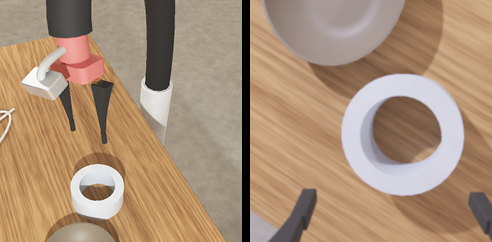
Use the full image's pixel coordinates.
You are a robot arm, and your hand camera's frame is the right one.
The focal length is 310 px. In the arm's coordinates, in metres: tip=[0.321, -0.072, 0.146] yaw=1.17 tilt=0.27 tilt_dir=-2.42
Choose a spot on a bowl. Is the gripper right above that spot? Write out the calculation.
Bowl: at (332, 18)
Going straight down, the gripper lands at: (425, 132)
Offset right in the picture ≈ -0.099 m
Offset up in the picture ≈ 0.114 m
Picture right, in the arm's axes = (cos(yaw), sin(yaw)) = (cos(1.17), sin(1.17)) = (0.390, 0.921)
Picture up, in the arm's axes = (-sin(yaw), cos(yaw)) = (-0.921, 0.390)
Move = offset right × picture right + offset up × picture up = -0.099 × (0.390, 0.921) + 0.114 × (-0.921, 0.390) = (-0.144, -0.047) m
New position = tip + move = (0.321, -0.072) + (-0.144, -0.047) = (0.177, -0.119) m
Length of the move = √((-0.144)² + (-0.047)²) = 0.151 m
Lined up (within 0.02 m)? 0.151 ≥ 0.02, so no
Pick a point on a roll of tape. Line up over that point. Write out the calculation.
Roll of tape: at (389, 169)
Going straight down, the gripper lands at: (425, 132)
Offset right in the picture ≈ -0.030 m
Offset up in the picture ≈ -0.033 m
Picture right, in the arm's axes = (cos(yaw), sin(yaw)) = (cos(1.17), sin(1.17)) = (0.390, 0.921)
Picture up, in the arm's axes = (-sin(yaw), cos(yaw)) = (-0.921, 0.390)
Move = offset right × picture right + offset up × picture up = -0.030 × (0.390, 0.921) + (-0.033) × (-0.921, 0.390) = (0.019, -0.041) m
New position = tip + move = (0.321, -0.072) + (0.019, -0.041) = (0.340, -0.113) m
Length of the move = √(0.019² + (-0.041)²) = 0.045 m
Already lined up (within 0.02 m)? 0.045 ≥ 0.02, so no
